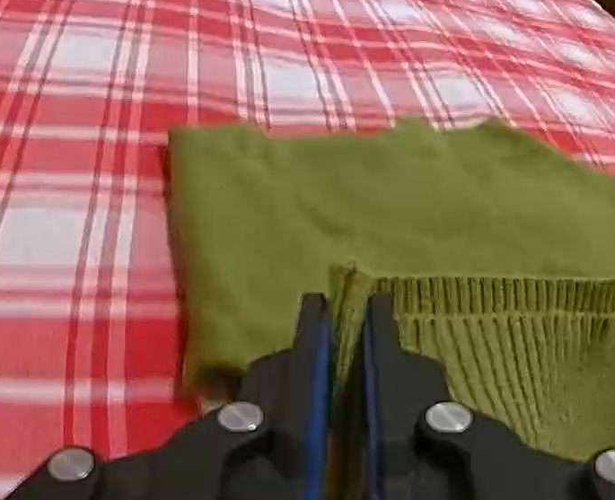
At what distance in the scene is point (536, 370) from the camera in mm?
154

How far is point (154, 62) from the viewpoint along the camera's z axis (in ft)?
1.20

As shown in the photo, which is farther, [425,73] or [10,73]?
[425,73]

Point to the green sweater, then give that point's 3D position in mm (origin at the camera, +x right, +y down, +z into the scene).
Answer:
(417, 206), at (69, -27, 340)

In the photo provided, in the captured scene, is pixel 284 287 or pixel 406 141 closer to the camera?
pixel 284 287

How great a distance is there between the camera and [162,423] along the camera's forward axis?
0.21 metres

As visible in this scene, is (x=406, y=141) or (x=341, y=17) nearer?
(x=406, y=141)

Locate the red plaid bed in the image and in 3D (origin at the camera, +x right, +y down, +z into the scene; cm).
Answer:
(4, 62), at (-20.9, -11.8, 31.6)

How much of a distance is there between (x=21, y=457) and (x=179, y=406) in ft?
0.22

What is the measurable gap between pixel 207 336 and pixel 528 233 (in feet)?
0.76

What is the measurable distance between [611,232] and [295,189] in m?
0.24

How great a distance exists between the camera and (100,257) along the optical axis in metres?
0.25

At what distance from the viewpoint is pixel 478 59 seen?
533 mm

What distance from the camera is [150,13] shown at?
40.7 centimetres

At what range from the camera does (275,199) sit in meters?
0.30

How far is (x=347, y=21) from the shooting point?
0.52 meters

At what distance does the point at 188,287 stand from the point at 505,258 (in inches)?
7.63

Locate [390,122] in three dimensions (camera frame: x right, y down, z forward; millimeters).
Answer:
(65, -98, 414)

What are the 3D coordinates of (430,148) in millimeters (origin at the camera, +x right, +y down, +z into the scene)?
(89, -73, 388)
